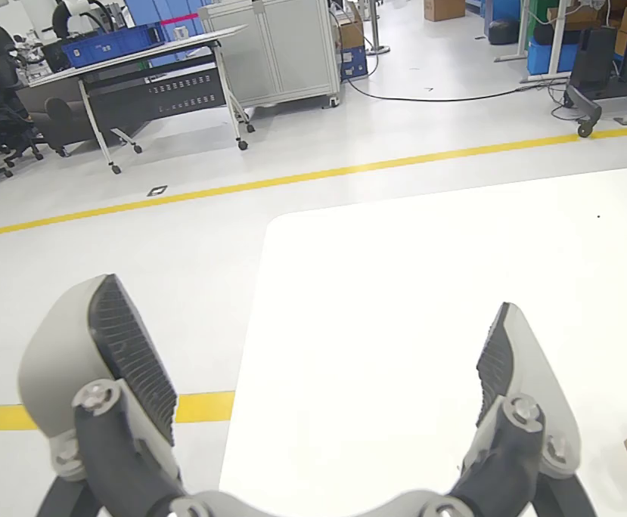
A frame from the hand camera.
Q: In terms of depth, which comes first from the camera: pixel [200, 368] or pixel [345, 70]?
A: pixel [200, 368]
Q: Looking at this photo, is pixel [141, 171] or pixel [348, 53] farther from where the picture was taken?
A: pixel [348, 53]
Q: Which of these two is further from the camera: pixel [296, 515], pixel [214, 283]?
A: pixel [214, 283]
